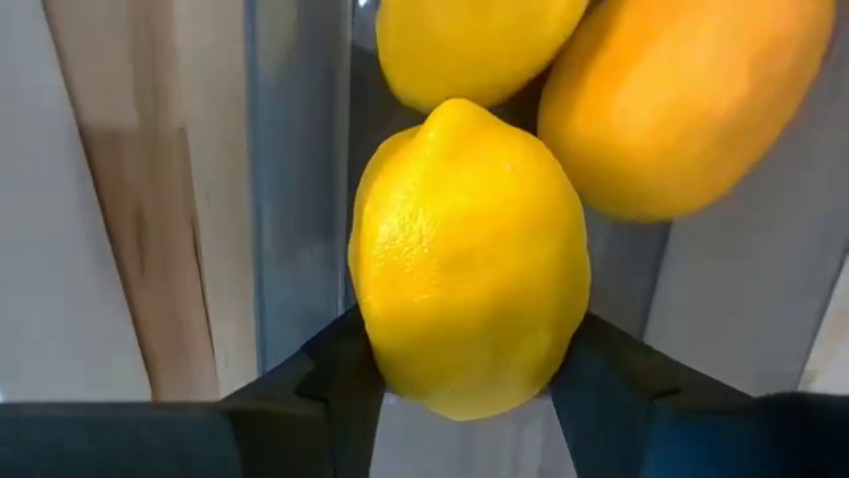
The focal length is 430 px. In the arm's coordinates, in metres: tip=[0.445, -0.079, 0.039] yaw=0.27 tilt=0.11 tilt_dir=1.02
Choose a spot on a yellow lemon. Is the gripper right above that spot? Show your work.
Yellow lemon: pixel (467, 252)
Where the gripper would land: (467, 317)
Offset right in the image ~ -0.005 m
Offset up in the image ~ 0.026 m
Image right, in the arm's axes = (cos(yaw), sin(yaw)) = (cos(0.27), sin(0.27)) = (0.964, 0.267)
Image up, in the arm's axes = (-sin(yaw), cos(yaw)) = (-0.267, 0.964)
Move = offset right * image right + offset up * image up = -0.005 * (0.964, 0.267) + 0.026 * (-0.267, 0.964) = (-0.012, 0.024) m
New position = tip + move = (0.445, -0.079) + (-0.012, 0.024) = (0.433, -0.055) m
Length of the move = sqrt((-0.012)**2 + 0.024**2) = 0.027 m
Lined up (within 0.02 m)? 0.027 >= 0.02, so no
